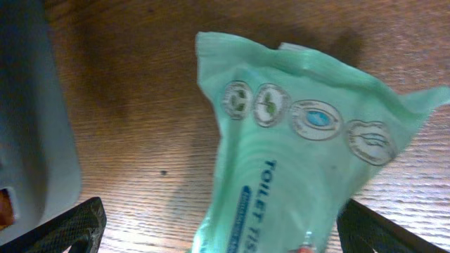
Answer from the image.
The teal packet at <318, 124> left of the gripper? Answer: No
